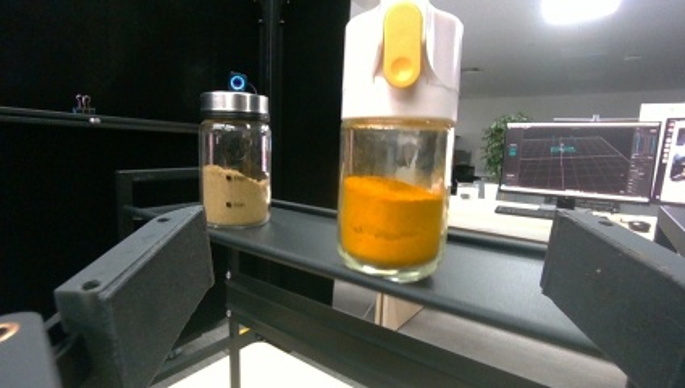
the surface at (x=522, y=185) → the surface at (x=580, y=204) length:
26.5 centimetres
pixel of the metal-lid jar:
(x=235, y=160)
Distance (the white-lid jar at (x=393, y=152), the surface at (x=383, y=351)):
18.9 centimetres
